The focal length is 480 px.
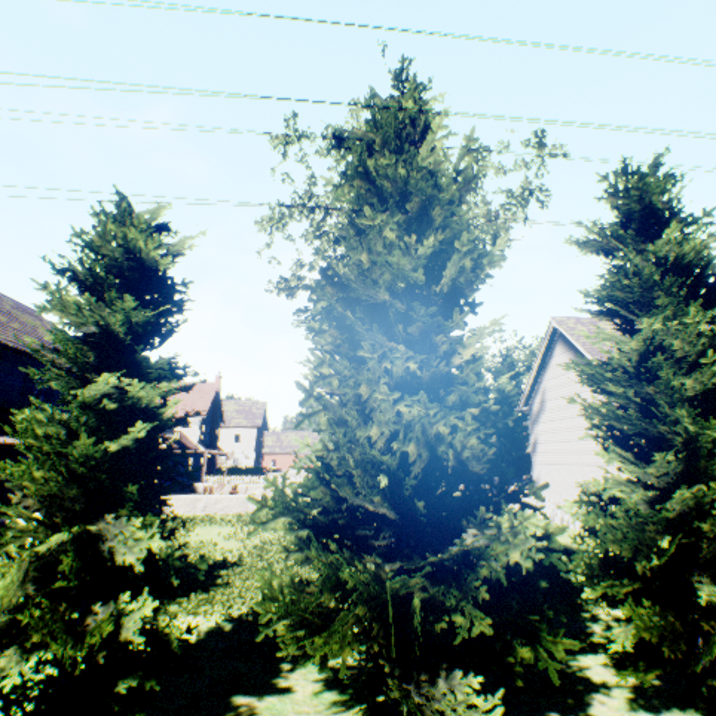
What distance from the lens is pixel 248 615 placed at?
39.7 feet

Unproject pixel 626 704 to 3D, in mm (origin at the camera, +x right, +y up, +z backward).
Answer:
(4819, -6178, -8672)

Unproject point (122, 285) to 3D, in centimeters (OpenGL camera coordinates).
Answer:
(-439, 138, -899)

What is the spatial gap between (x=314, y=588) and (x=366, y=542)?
1.14 meters

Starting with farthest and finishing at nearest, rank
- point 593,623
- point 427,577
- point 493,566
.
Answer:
point 593,623 > point 427,577 > point 493,566

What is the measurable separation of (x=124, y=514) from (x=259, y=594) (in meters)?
6.84

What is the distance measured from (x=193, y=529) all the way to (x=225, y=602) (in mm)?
7465

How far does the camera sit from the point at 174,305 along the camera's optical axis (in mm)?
9245

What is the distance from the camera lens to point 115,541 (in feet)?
24.7

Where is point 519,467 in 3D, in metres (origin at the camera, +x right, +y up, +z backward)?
(13.88, -9.22, -40.76)

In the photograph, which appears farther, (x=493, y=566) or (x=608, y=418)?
(x=608, y=418)

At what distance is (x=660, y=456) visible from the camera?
828 centimetres

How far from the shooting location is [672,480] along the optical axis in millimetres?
9064

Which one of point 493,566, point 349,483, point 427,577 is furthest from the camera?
point 349,483

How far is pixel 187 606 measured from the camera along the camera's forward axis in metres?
12.6

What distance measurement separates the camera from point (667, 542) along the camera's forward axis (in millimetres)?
8838

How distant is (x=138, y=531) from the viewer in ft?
24.6

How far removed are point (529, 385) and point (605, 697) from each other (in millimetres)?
20763

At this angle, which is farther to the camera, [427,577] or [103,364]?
[103,364]

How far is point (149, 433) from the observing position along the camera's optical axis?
842cm

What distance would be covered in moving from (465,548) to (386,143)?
24.4 feet

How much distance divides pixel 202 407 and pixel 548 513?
40156 millimetres

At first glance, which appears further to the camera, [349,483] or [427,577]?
[349,483]
